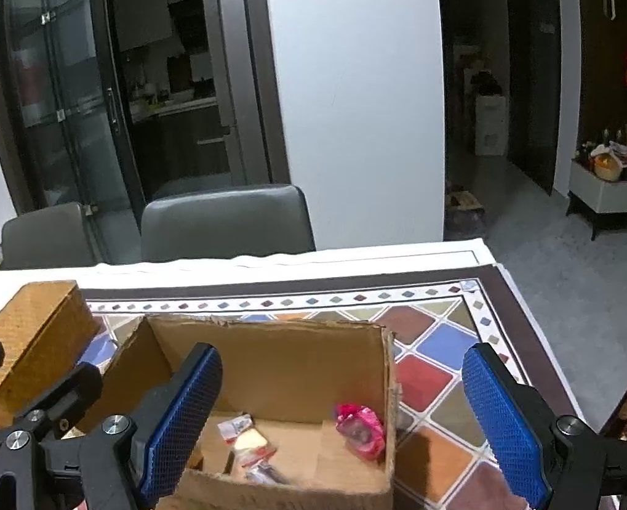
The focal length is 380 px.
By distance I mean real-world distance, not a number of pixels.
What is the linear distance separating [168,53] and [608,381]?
13.721 feet

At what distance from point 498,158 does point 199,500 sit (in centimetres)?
362.6

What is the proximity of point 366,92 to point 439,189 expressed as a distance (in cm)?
46.9

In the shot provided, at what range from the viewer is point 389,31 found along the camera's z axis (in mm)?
1113

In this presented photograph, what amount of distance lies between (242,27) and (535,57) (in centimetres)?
235.1

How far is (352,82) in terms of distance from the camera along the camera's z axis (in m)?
1.222

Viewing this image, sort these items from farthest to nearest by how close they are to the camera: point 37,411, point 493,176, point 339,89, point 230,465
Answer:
point 493,176 → point 339,89 → point 230,465 → point 37,411

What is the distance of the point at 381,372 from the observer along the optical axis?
1.042 ft

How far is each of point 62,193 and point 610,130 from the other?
10.648 feet

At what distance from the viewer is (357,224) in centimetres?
150.3

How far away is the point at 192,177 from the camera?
11.449 feet

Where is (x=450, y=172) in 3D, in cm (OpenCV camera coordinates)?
(112.5, -68.4, 294.8)

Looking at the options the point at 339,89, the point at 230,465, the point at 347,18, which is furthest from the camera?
the point at 339,89

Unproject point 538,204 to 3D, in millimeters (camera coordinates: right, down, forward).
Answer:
(1565, -343, 2300)

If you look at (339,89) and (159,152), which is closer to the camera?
(339,89)

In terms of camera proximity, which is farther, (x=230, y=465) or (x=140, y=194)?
(x=140, y=194)

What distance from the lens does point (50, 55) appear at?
4.244 feet

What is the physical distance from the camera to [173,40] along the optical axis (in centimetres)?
312.5

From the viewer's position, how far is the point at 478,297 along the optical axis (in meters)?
0.523

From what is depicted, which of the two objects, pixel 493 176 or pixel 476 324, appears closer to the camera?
pixel 476 324

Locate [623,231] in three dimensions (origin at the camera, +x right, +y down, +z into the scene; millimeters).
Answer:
(1987, -136, 1848)

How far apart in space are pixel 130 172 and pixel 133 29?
2473 mm

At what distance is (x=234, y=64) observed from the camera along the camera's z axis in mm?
1372
